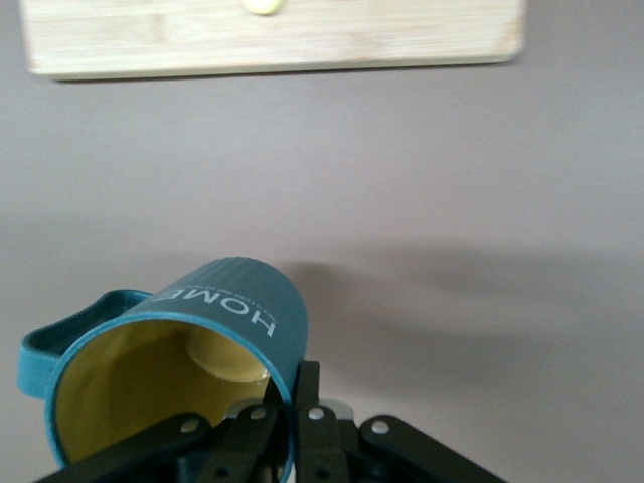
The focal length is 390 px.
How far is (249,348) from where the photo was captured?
0.123 meters

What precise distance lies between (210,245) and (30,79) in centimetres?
18.5

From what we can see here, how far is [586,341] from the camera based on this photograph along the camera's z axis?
0.275 metres

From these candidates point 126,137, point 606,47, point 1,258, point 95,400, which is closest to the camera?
point 95,400

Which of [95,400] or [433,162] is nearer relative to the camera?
[95,400]

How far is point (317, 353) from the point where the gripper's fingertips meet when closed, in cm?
13.9

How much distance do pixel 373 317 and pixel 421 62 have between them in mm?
180

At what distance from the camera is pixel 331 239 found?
0.285 metres

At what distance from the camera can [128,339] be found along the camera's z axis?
167 millimetres

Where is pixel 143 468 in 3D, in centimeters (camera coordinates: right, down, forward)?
(-4.4, 5.5, 9.4)

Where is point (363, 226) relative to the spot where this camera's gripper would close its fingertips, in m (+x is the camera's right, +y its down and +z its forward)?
(0.039, -0.071, 0.117)

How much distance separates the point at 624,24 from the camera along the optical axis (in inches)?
9.50

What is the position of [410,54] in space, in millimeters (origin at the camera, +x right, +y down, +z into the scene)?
(56, -123, 253)

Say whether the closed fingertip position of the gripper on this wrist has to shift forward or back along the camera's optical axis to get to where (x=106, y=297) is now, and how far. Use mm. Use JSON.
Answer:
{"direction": "forward", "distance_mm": 27}

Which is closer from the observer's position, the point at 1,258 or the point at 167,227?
the point at 167,227

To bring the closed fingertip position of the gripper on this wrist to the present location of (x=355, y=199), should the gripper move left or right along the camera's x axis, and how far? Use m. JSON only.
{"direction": "right", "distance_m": 0.033}

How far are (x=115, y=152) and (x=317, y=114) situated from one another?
0.157m

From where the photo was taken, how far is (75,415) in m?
0.137

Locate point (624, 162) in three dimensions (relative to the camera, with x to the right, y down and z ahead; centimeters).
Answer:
(19.7, -5.3, 25.4)

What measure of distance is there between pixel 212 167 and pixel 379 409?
22.4cm

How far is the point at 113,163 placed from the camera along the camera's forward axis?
0.295 m

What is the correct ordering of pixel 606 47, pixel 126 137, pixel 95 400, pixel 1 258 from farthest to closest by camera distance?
pixel 1 258, pixel 126 137, pixel 606 47, pixel 95 400

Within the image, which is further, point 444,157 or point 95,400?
point 444,157

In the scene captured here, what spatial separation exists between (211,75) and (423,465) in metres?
0.272

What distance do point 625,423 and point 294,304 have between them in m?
0.274

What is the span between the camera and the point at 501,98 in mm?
256

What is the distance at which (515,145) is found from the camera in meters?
0.260
